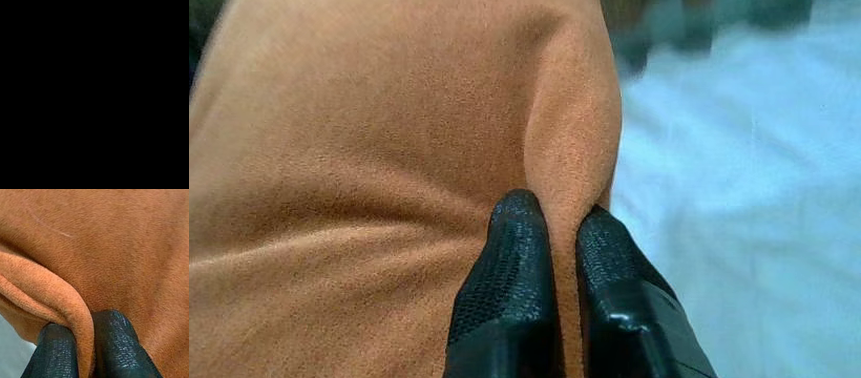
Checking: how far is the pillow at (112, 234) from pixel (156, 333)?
3.8 centimeters
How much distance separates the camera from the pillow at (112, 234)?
9.4 centimeters
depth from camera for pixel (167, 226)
10.1 centimeters
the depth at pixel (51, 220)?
9.1 centimeters
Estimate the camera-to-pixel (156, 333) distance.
9.5 centimeters
